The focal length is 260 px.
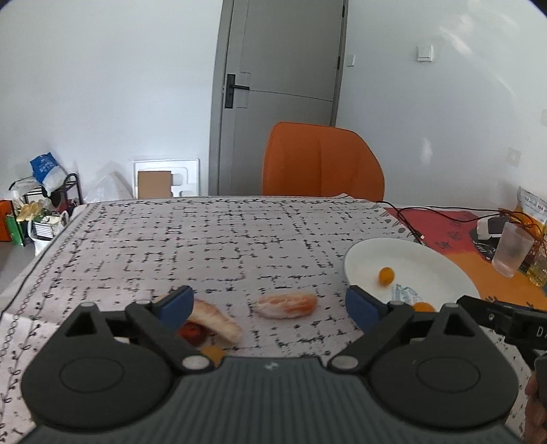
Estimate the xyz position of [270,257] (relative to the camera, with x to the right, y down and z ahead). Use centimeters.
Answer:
(-0.1, 4.1, 35.6)

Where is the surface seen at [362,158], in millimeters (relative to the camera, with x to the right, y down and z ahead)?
(335, -256, 866)

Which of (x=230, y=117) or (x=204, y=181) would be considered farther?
(x=204, y=181)

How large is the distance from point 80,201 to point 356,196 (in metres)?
1.84

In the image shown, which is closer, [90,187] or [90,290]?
[90,290]

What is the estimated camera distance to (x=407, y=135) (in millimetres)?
1038

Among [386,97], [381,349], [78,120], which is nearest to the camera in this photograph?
[381,349]

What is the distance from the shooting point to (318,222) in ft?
1.54

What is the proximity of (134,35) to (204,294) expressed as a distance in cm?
176.6

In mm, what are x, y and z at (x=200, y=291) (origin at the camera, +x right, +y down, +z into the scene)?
(-82, 73, 281)

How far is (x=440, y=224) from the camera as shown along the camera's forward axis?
0.56 metres

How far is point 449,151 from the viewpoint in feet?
2.64

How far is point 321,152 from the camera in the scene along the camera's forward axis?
0.85m

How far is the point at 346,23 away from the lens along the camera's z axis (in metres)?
1.34

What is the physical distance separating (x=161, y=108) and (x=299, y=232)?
1.47 meters

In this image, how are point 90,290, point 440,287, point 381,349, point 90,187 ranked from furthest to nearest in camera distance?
1. point 90,187
2. point 440,287
3. point 90,290
4. point 381,349

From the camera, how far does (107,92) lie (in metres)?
1.25

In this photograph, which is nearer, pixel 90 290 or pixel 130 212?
pixel 90 290

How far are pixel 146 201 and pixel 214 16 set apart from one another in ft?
4.85

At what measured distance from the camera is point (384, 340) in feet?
0.22

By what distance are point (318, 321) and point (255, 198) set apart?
0.35 m

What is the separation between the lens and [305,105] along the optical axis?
1614 millimetres

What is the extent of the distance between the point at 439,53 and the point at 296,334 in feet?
3.98
